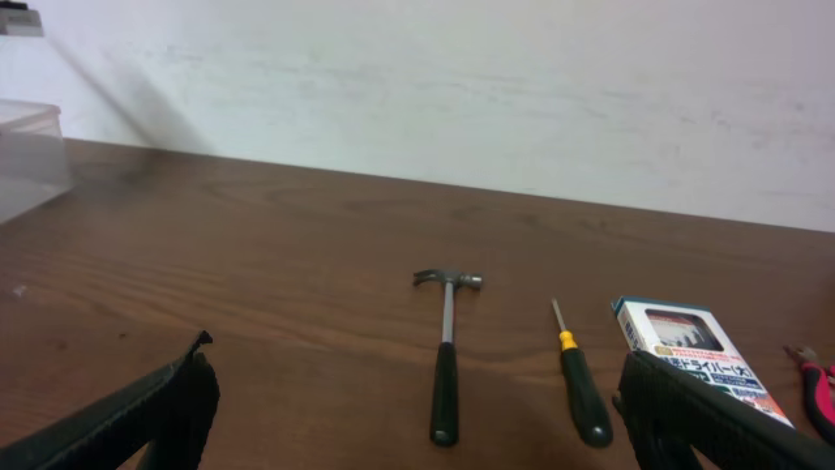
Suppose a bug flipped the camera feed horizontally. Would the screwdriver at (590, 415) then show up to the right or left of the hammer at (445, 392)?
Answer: left
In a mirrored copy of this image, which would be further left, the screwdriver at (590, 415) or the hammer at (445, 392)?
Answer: the screwdriver
